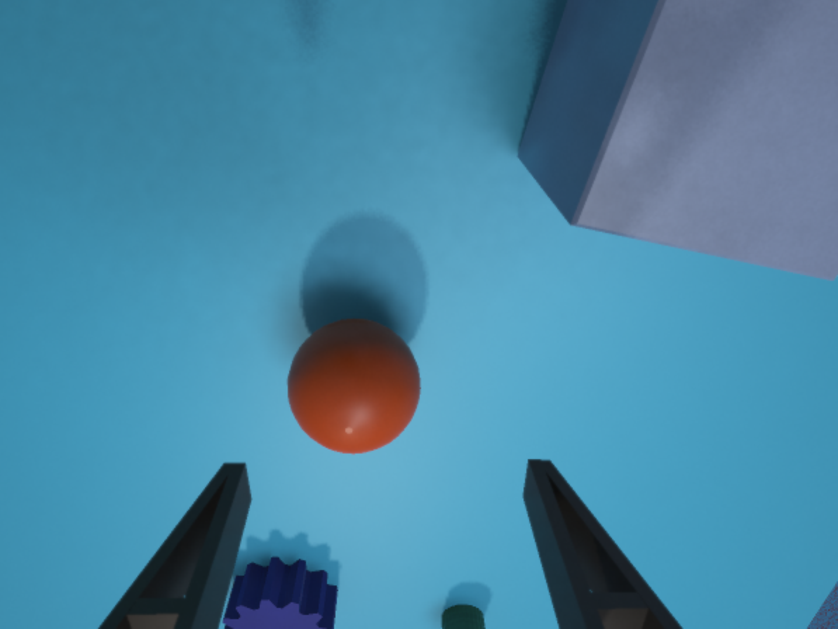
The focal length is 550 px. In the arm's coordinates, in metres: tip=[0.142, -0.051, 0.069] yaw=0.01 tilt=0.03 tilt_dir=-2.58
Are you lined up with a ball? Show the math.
Ball: at (354, 386)
Going straight down, the gripper lands at: (392, 294)
Offset right in the image ≈ -0.010 m
Offset up in the image ≈ -0.008 m
Image right, in the arm's axes = (cos(yaw), sin(yaw)) = (cos(0.01), sin(0.01)) = (1.000, 0.010)
Image up, in the arm's axes = (-sin(yaw), cos(yaw)) = (-0.010, 1.000)
Move = offset right × image right + offset up × image up = -0.010 × (1.000, 0.010) + (-0.008) × (-0.010, 1.000) = (-0.010, -0.008) m
Target = tip + move = (0.142, -0.051) + (-0.010, -0.008) = (0.132, -0.059) m
Distance to move = √((-0.010)² + (-0.008)²) = 0.013 m
Lined up (within 0.02 m)? 0.013 < 0.02, so yes
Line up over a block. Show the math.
Block: at (696, 106)
Going straight down, the gripper lands at: (392, 294)
Offset right in the image ≈ 0.053 m
Offset up in the image ≈ 0.065 m
Image right, in the arm's axes = (cos(yaw), sin(yaw)) = (cos(0.01), sin(0.01)) = (1.000, 0.010)
Image up, in the arm's axes = (-sin(yaw), cos(yaw)) = (-0.010, 1.000)
Move = offset right × image right + offset up × image up = 0.053 × (1.000, 0.010) + 0.065 × (-0.010, 1.000) = (0.052, 0.066) m
Target = tip + move = (0.142, -0.051) + (0.052, 0.066) = (0.194, 0.015) m
Distance to move = √(0.052² + 0.066²) = 0.084 m
Lined up to begin with (within 0.02 m)? 0.084 ≥ 0.02, so no
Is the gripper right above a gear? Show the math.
Gear: at (281, 598)
Going straight down, the gripper lands at: (392, 294)
Offset right in the image ≈ -0.045 m
Offset up in the image ≈ -0.132 m
Image right, in the arm's axes = (cos(yaw), sin(yaw)) = (cos(0.01), sin(0.01)) = (1.000, 0.010)
Image up, in the arm's axes = (-sin(yaw), cos(yaw)) = (-0.010, 1.000)
Move = offset right × image right + offset up × image up = -0.045 × (1.000, 0.010) + (-0.132) × (-0.010, 1.000) = (-0.044, -0.132) m
Target = tip + move = (0.142, -0.051) + (-0.044, -0.132) = (0.098, -0.183) m
Distance to move = √((-0.044)² + (-0.132)²) = 0.139 m
Lined up (within 0.02 m)? 0.139 ≥ 0.02, so no
